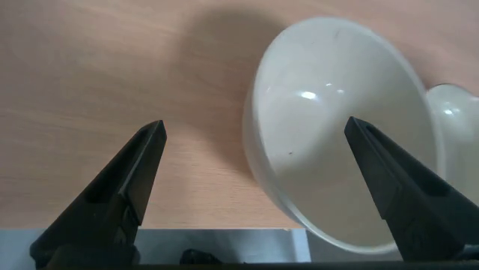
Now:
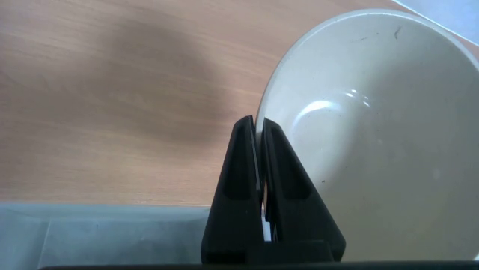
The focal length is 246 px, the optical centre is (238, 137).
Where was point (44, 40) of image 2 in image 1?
out of view
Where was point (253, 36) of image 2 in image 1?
out of view
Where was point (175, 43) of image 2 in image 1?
out of view
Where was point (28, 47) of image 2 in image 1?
out of view
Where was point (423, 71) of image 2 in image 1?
out of view
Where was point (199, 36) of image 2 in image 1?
out of view
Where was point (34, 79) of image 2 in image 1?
out of view
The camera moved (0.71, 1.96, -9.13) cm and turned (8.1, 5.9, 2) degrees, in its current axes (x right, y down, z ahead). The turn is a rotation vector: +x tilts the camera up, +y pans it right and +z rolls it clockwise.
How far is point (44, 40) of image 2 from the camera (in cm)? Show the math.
Match in image 1: out of view, so can't triangulate
Depth ≈ 20.9 cm
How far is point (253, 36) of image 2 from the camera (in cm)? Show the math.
Match in image 1: out of view, so can't triangulate
Depth ≈ 34.4 cm
